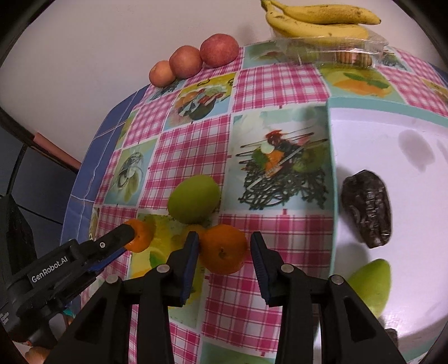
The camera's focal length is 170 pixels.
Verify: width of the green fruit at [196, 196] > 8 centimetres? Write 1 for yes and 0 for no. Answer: 0
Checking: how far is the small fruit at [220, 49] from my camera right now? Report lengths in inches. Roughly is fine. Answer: about 9 inches
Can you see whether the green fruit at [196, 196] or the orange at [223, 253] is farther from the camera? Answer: the green fruit
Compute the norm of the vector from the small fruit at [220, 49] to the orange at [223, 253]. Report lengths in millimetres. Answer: about 325 millimetres
